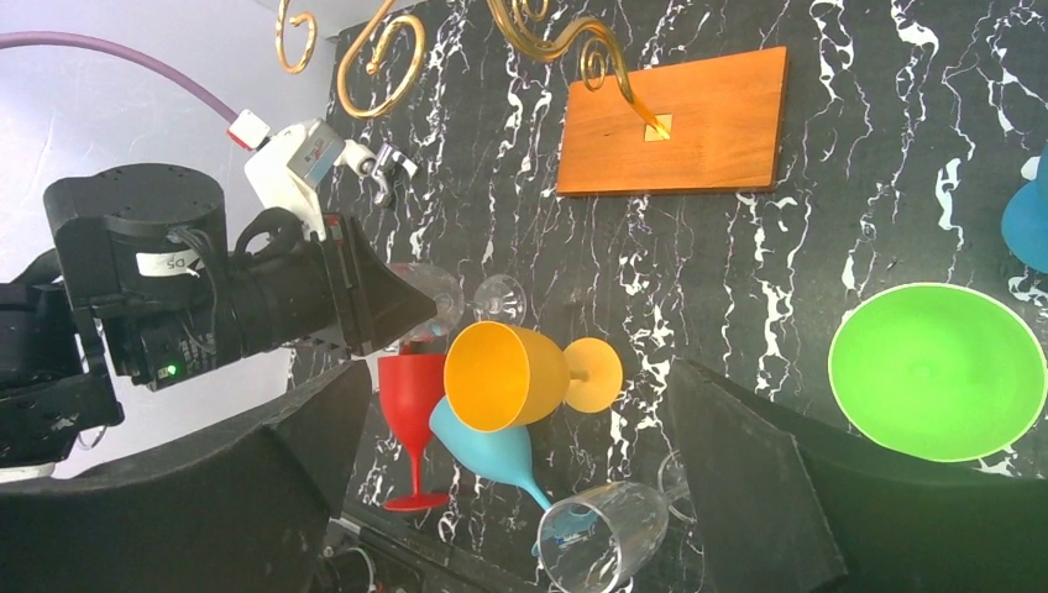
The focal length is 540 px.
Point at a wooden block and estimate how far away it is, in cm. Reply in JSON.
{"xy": [718, 93], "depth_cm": 47.2}
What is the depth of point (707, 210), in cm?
48.8
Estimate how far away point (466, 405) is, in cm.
42.7
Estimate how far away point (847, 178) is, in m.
0.425
